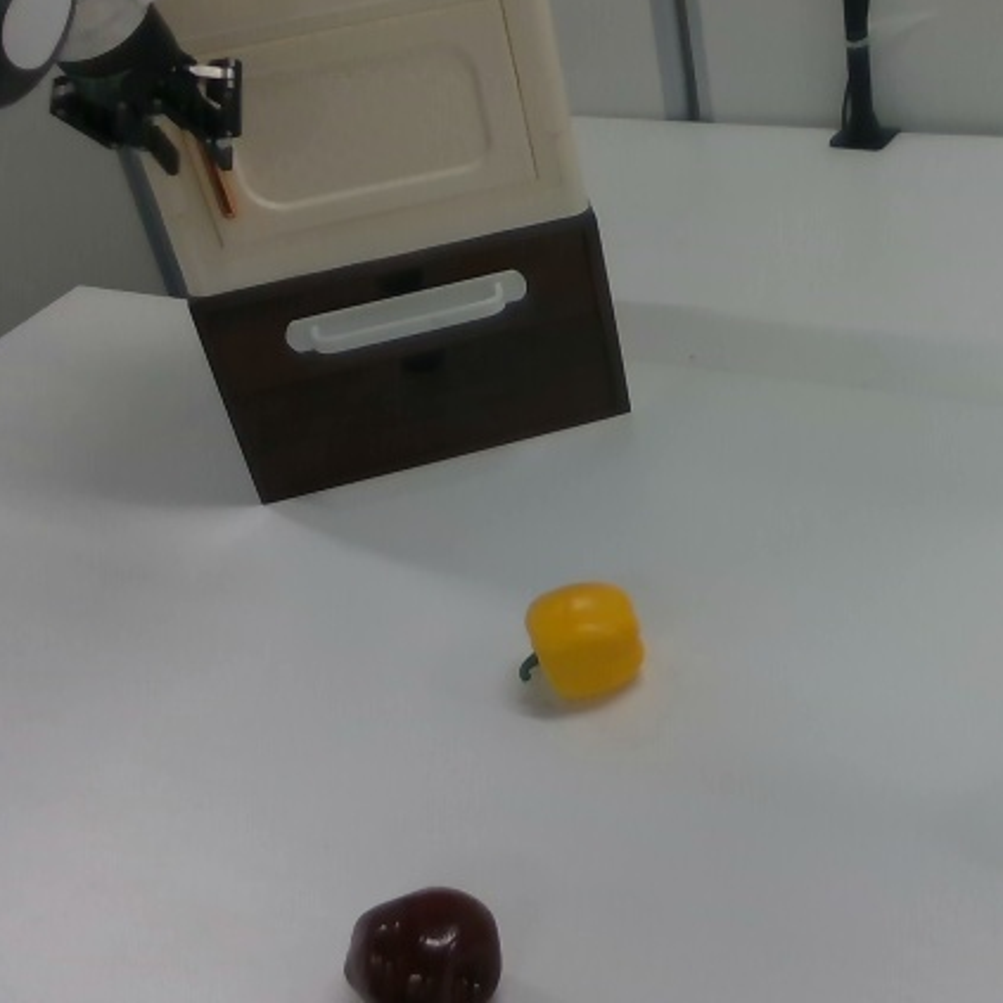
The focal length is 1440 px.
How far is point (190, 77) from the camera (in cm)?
100.2
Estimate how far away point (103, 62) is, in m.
0.937
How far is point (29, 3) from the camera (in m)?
0.800
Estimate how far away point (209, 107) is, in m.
1.059
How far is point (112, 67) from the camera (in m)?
0.944
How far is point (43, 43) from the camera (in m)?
0.819
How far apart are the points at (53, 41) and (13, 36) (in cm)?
3.3
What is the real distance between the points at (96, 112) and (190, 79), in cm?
9.4
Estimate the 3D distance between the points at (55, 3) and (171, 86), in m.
0.184
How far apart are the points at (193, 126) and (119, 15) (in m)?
0.136
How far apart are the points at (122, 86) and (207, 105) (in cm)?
9.9
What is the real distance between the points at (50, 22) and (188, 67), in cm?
18.8
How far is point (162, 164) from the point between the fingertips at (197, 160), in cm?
2.8
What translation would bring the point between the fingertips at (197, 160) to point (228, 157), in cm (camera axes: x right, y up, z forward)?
2.8, -0.1, -1.4
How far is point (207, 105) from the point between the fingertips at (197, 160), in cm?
6.4
